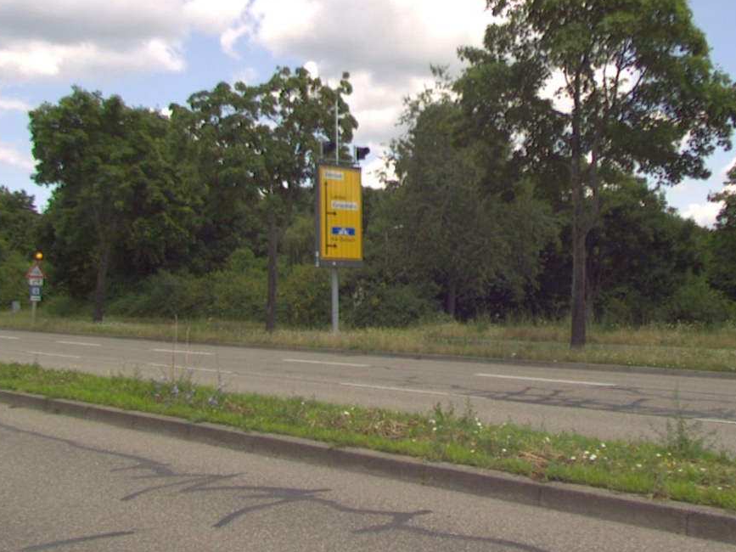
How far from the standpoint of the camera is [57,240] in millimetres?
48995

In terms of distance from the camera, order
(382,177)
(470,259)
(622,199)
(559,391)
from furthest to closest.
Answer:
(622,199) > (382,177) > (470,259) > (559,391)

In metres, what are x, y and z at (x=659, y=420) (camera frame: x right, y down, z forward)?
(3.60, 1.73, 10.28)

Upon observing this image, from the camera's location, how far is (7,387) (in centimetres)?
1164

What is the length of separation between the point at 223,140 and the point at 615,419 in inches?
795

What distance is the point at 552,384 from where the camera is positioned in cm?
1597

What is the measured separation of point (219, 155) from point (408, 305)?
32.0ft

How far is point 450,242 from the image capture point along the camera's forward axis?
34.0 metres

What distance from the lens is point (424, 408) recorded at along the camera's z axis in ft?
37.7

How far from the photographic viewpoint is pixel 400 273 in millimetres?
34226

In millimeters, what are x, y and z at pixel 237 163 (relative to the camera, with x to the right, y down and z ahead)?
(-4047, -3407, 26645)

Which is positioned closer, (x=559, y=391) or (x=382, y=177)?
(x=559, y=391)

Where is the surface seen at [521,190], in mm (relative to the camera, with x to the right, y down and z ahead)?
(4618, -2478, 25137)

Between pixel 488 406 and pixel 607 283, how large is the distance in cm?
3845

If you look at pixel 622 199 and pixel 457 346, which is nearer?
pixel 457 346

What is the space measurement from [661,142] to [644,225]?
23143 mm

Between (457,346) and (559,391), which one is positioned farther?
(457,346)

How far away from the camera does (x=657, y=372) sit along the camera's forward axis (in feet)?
57.7

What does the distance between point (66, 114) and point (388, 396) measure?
2667cm

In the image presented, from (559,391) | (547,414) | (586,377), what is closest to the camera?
(547,414)

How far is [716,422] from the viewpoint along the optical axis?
10.0 metres

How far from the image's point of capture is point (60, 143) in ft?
114

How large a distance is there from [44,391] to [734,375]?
12.6 m
